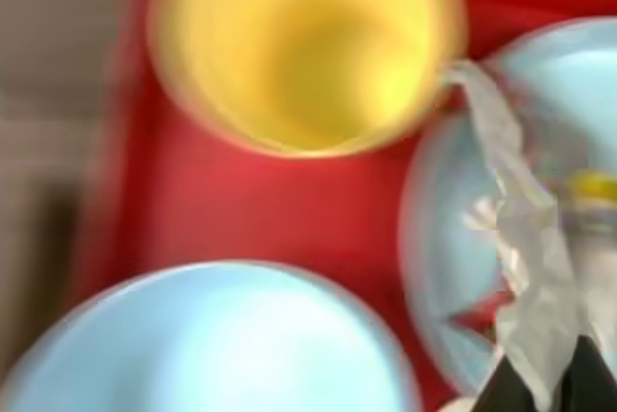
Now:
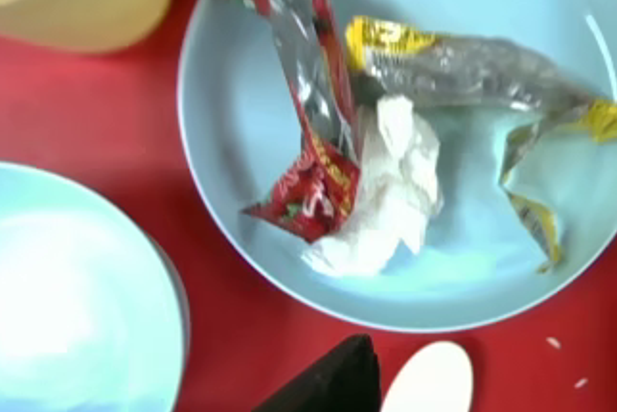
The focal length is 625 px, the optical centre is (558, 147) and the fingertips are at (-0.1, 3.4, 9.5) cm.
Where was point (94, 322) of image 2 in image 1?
[301, 400]
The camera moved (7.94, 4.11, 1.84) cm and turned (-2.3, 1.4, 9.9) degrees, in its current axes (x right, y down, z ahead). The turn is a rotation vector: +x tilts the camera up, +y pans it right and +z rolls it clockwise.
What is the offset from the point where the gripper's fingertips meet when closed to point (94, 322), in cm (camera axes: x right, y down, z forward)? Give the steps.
Same point in image 1: (301, 400)
Lens distortion: small
Without the rotation = (301, 400) rotated by (2.3, -1.4, -9.9) degrees = (333, 415)
Parallax in x = 333 - 94 = 239 px
Pixels from centre = 333 - 558 = -225 px
Depth = (focal length × move right - pixels from centre × move ahead) / parallax = (625 × 7.94 - (-225) × 1.84) / 239 = (4962.5 - (-414)) / 239 = 5376.5 / 239 = 22.5 cm
Right of the camera ≈ -17.0 cm
Down from the camera ≈ 6.4 cm
Offset = (right, down, depth) - fingertips = (-17.0, 6.4, 22.5) - (-0.1, 3.4, 9.5) = (-16.9, 3.0, 13.0) cm
Is that point where the fingertips would close? no
